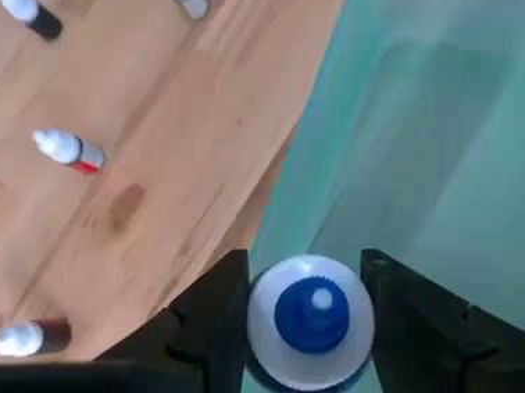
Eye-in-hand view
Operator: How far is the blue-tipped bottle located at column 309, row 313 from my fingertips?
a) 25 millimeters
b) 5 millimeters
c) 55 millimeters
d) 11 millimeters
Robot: a
